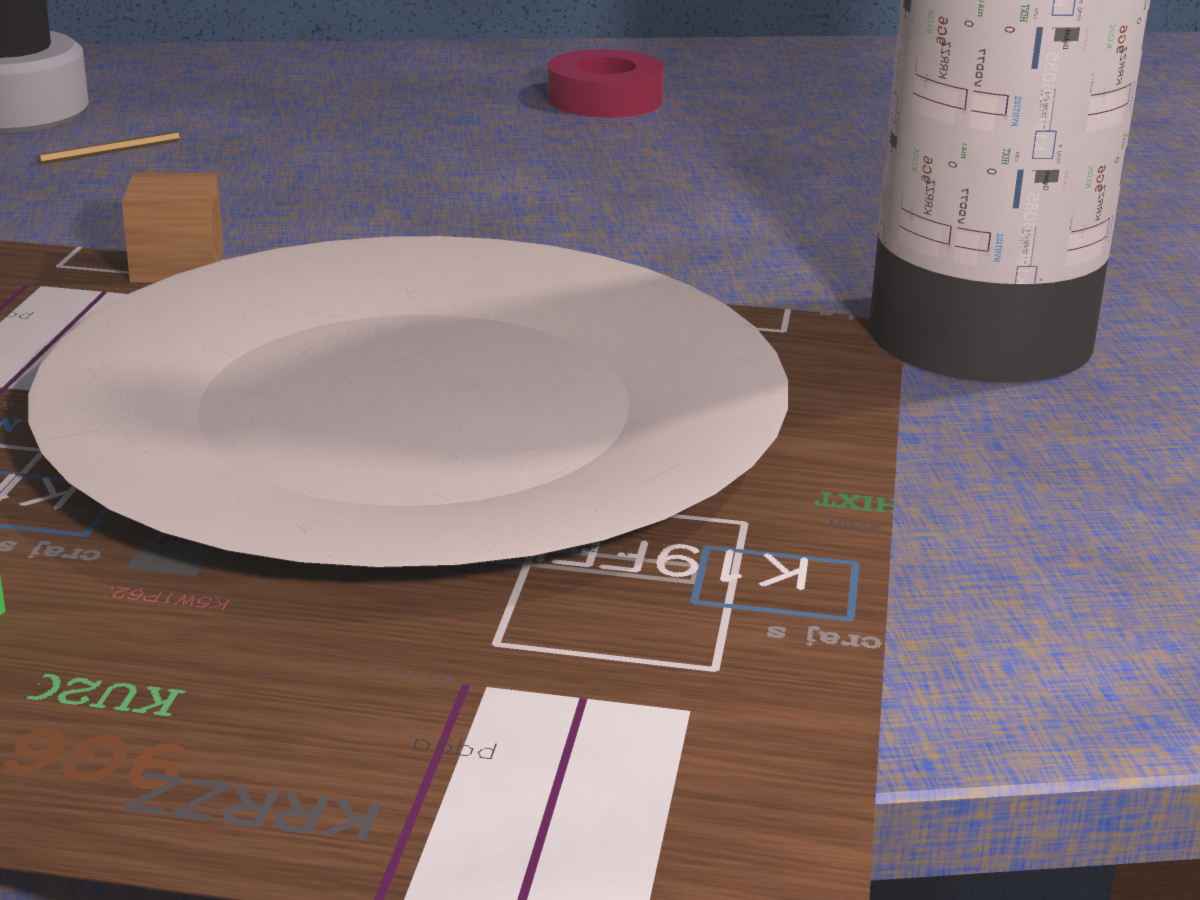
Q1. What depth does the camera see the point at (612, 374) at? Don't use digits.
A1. sixty-nine centimetres

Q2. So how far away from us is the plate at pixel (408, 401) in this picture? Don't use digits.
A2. sixty-seven centimetres

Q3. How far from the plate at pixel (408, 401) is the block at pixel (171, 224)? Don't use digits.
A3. sixteen centimetres

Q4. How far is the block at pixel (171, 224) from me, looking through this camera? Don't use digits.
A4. seventy-six centimetres

